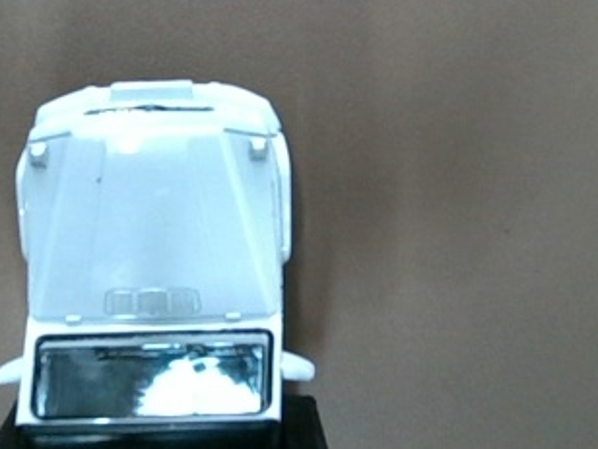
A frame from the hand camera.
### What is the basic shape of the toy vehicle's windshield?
Rectangle

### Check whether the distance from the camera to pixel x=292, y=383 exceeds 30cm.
nope

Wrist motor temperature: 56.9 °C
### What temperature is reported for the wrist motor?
The wrist motor temperature is 56.9 °C.

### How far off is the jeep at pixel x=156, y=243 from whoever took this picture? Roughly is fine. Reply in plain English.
Roughly 13cm from the viewpoint.

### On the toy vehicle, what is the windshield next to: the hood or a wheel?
The windshield is next to the hood.

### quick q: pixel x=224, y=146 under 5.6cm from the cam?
nope

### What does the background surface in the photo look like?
A plain brown surface

